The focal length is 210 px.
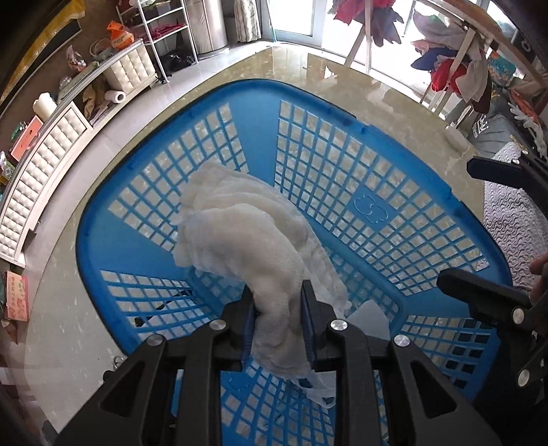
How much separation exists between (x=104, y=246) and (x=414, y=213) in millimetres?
200

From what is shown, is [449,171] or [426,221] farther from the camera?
[449,171]

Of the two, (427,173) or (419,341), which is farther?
(419,341)

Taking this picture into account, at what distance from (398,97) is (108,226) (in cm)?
49.2

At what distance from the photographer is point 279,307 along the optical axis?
3.63 inches

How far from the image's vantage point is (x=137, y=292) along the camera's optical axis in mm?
110

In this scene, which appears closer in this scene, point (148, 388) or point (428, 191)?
point (148, 388)

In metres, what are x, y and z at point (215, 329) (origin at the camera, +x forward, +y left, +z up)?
(0.071, 0.023, -0.038)

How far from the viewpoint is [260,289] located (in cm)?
9.4

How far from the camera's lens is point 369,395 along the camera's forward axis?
40 millimetres

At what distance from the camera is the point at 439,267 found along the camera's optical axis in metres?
0.122

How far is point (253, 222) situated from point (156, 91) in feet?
4.975

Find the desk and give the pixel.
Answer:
(61, 308)

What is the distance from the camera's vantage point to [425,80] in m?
0.966

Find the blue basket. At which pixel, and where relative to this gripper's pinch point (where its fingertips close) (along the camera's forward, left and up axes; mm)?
(376,240), offset (31, -84, 26)

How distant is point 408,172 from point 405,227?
0.146ft

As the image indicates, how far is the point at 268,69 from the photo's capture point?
0.336m

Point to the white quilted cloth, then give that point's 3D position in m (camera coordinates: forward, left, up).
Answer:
(239, 233), at (0.097, 0.017, -0.002)

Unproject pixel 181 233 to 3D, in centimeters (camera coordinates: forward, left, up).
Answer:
(11.4, 5.6, -0.2)

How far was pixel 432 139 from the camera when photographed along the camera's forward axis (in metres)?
0.270
